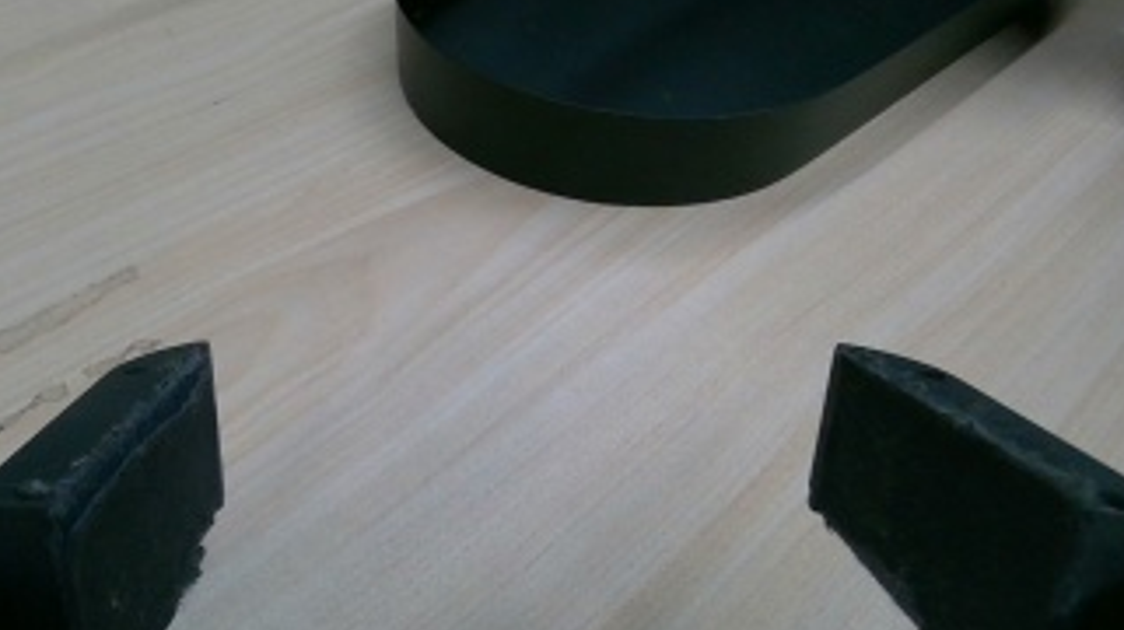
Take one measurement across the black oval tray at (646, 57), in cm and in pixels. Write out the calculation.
True size ≈ 19.0 cm
Edge pixels: (400, 59), (954, 59)
Apparent size = 954 - 400 = 554 px
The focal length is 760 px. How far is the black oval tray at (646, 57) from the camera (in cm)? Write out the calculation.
Depth = focal length · true size / apparent size = 760 · 19.0 / 554 = 26.1 cm
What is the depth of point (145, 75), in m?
0.26
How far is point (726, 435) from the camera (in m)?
0.18
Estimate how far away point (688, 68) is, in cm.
26.3
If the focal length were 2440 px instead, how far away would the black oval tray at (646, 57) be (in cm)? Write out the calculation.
Depth = focal length · true size / apparent size = 2440 · 19.0 / 554 = 83.7 cm
